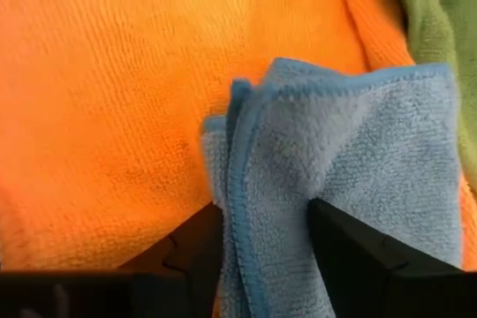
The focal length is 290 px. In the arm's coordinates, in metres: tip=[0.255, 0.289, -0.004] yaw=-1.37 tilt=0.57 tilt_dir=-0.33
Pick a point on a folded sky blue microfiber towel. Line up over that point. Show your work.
Folded sky blue microfiber towel: pixel (344, 168)
Going straight down, the gripper lands at: (271, 209)
Gap right in the image: about 0.026 m
Gap up in the image: about 0.015 m
Image right, in the arm's axes = (cos(yaw), sin(yaw)) = (cos(-1.37), sin(-1.37)) = (0.199, -0.980)
Image up, in the arm's axes = (-sin(yaw), cos(yaw)) = (0.980, 0.199)
Move = gap right * image right + gap up * image up = 0.026 * (0.199, -0.980) + 0.015 * (0.980, 0.199) = (0.020, -0.022) m
New position = tip + move = (0.255, 0.289) + (0.020, -0.022) = (0.275, 0.267) m
Distance to move = sqrt(0.020^2 + (-0.022)^2) = 0.030 m
Already lined up (within 0.02 m)? 0.030 >= 0.02, so no
